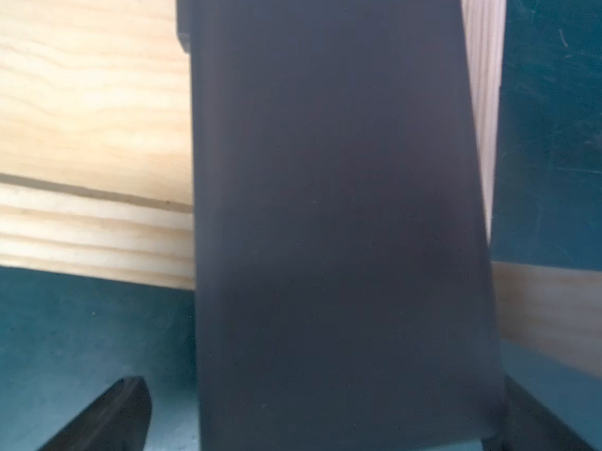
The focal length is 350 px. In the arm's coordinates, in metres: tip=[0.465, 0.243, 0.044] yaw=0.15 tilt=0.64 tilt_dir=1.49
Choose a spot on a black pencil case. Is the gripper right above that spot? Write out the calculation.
Black pencil case: pixel (335, 174)
Where the gripper would land: (292, 370)
Gap right in the picture ≈ 0.004 m
Gap up in the picture ≈ 0.056 m
Picture right, in the arm's axes = (cos(yaw), sin(yaw)) = (cos(0.15), sin(0.15)) = (0.989, 0.149)
Picture up, in the arm's axes = (-sin(yaw), cos(yaw)) = (-0.149, 0.989)
Move = gap right × picture right + gap up × picture up = 0.004 × (0.989, 0.149) + 0.056 × (-0.149, 0.989) = (-0.004, 0.056) m
Target = tip + move = (0.465, 0.243) + (-0.004, 0.056) = (0.461, 0.299) m
Distance to move = √((-0.004)² + 0.056²) = 0.056 m
Lined up (within 0.02 m)? 0.056 ≥ 0.02, so no
